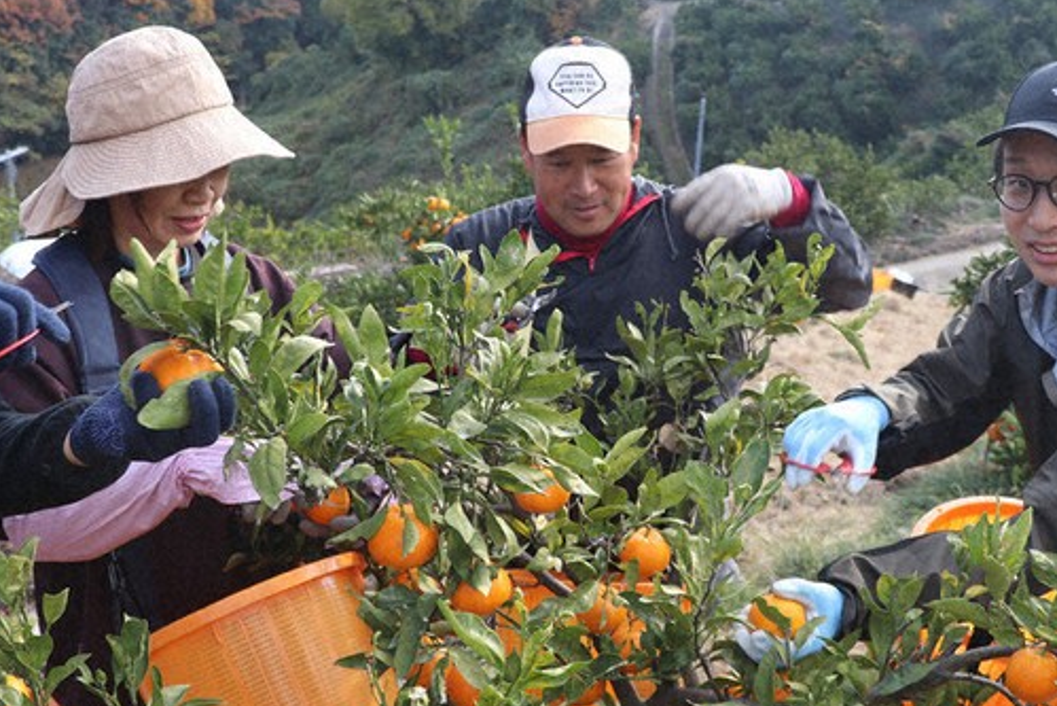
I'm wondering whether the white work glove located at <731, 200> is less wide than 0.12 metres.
yes
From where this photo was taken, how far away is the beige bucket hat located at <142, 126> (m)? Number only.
2.30
